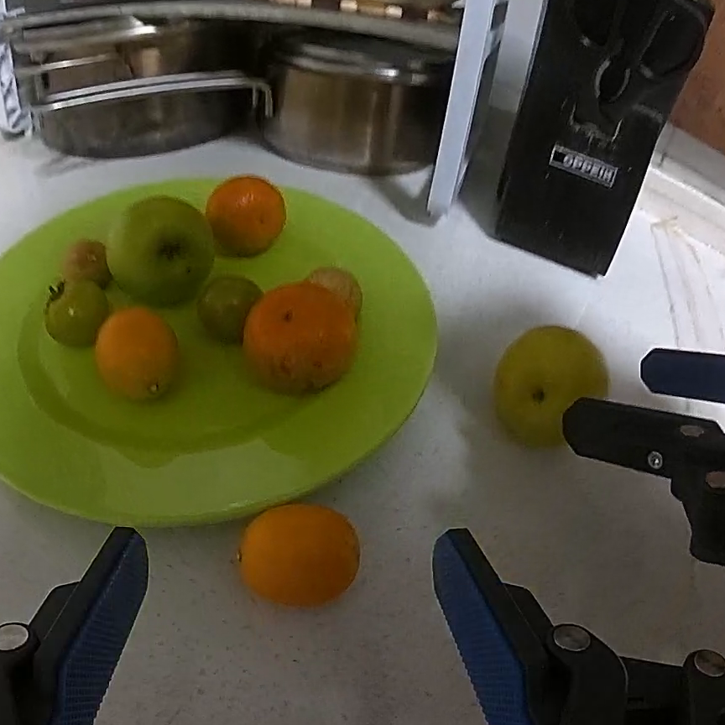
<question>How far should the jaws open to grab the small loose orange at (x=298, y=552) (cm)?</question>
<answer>3.6</answer>
